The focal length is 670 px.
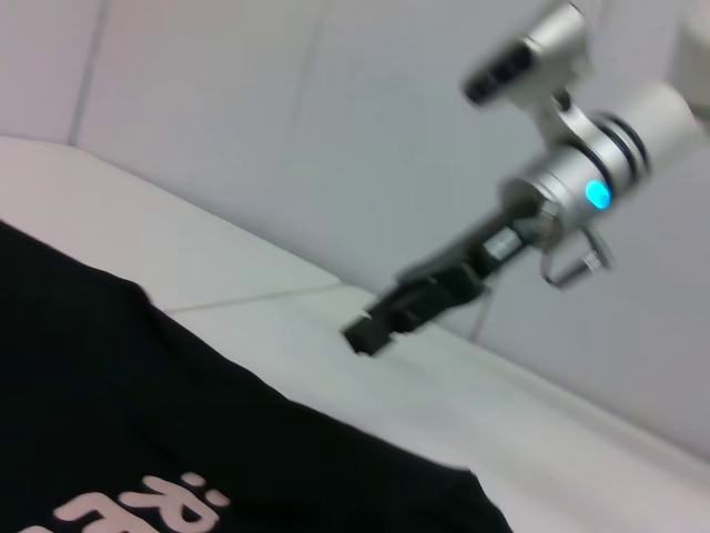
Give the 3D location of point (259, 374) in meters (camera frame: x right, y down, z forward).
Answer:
(-0.073, 0.087, 0.561)

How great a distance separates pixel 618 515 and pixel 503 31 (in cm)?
56.7

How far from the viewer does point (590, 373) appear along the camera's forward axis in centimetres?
84.4

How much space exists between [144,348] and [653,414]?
612 millimetres

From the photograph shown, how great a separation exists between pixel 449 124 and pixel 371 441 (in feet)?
1.65

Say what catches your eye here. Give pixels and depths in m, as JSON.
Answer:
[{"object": "pale wall", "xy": [279, 133], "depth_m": 0.971}]

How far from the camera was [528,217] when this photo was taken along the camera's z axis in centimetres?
47.5

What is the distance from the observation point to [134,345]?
0.52m

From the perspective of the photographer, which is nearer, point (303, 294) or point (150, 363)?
point (150, 363)

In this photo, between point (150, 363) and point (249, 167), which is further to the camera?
point (249, 167)

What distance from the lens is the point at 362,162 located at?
930 mm

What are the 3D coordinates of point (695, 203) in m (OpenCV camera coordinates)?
(0.397, -0.076, 0.780)

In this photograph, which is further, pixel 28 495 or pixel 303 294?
pixel 303 294

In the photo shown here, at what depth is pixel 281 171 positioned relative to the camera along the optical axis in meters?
0.98

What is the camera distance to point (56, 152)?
1031 mm

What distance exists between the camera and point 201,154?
102.3 centimetres

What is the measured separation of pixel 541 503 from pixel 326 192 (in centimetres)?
54.7

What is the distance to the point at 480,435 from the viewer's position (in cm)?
61.0
